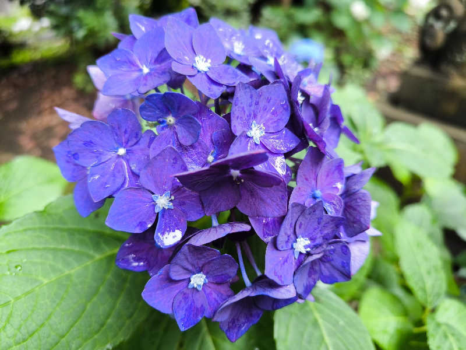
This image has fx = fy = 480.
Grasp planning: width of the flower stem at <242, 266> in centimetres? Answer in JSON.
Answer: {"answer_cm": 0.2}
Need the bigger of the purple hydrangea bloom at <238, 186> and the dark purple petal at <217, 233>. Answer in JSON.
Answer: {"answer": "purple hydrangea bloom"}
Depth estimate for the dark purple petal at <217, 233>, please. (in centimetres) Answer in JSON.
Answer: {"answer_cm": 20.0}
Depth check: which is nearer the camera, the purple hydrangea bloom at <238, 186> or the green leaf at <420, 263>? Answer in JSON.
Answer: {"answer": "purple hydrangea bloom"}
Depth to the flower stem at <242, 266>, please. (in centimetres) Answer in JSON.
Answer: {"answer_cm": 21.9}
